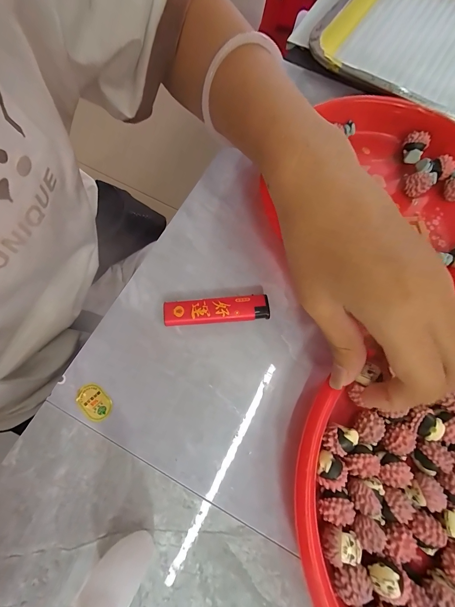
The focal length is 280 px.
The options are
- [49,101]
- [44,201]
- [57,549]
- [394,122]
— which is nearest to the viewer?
[57,549]

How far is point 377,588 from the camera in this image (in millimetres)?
151

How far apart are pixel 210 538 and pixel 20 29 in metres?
0.31

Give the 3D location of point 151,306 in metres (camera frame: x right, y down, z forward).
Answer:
(-0.059, 0.003, 0.212)

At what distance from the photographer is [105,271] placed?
0.35 m

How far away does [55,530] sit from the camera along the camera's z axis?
16.2cm

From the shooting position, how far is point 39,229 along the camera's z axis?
0.681ft

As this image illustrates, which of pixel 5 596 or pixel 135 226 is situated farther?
pixel 135 226

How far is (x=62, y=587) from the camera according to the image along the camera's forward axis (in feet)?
0.51

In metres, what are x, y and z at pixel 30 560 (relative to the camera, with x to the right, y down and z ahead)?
(-0.117, 0.153, 0.157)

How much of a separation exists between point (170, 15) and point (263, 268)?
0.18m

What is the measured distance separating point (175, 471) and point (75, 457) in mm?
66

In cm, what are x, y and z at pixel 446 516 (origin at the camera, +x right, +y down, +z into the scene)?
(12.9, 12.6, 16.5)

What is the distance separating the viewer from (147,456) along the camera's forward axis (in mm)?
179

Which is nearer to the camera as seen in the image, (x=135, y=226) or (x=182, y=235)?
(x=182, y=235)

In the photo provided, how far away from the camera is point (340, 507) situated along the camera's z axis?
0.527 ft

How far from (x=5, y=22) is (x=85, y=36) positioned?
49 millimetres

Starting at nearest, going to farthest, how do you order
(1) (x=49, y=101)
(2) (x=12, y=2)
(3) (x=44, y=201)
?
(2) (x=12, y=2)
(1) (x=49, y=101)
(3) (x=44, y=201)

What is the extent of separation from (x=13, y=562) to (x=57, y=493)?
4.1 cm

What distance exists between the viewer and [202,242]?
0.757 feet

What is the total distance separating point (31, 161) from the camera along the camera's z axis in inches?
7.34

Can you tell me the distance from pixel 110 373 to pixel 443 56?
0.46m

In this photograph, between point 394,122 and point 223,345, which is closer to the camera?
point 223,345
